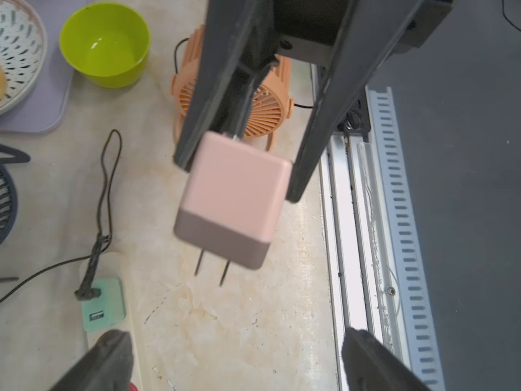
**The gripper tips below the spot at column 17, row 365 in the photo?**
no

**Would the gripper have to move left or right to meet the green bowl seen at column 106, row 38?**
left

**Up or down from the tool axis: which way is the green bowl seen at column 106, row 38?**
up

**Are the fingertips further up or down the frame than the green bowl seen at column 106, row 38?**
down

